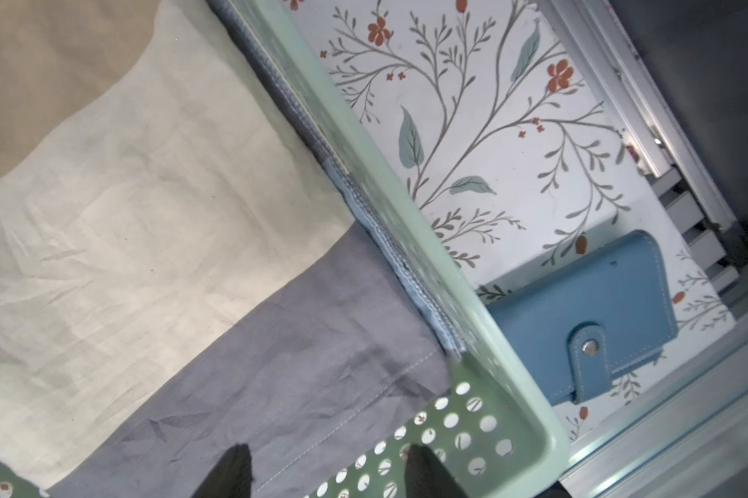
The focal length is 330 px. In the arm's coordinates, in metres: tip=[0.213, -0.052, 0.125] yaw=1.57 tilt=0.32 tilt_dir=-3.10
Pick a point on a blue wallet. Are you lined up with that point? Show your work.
Blue wallet: at (590, 323)
Spot straight below the gripper: (338, 348)
Error right in the picture ≈ 0.149 m
Error up in the picture ≈ 0.011 m
Picture right, in the arm's axes = (cos(yaw), sin(yaw)) = (cos(1.57), sin(1.57)) = (0.001, 1.000)
Picture up, in the arm's axes = (-sin(yaw), cos(yaw)) = (-1.000, 0.001)
Move = error right × picture right + error up × picture up = 0.149 × (0.001, 1.000) + 0.011 × (-1.000, 0.001) = (-0.011, 0.149) m
Target = tip + move = (0.213, -0.052) + (-0.011, 0.149) = (0.202, 0.097) m
Distance to move = √((-0.011)² + 0.149²) = 0.149 m
Lined up (within 0.02 m)? 0.149 ≥ 0.02, so no
